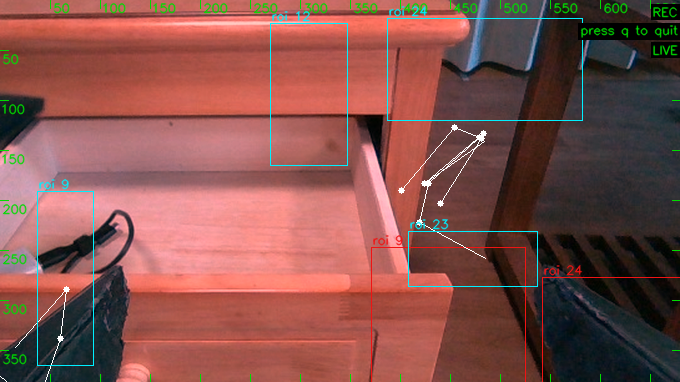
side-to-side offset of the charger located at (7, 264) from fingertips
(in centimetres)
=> 23.0 centimeters to the left
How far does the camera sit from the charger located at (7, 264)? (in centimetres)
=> 39.8 centimeters
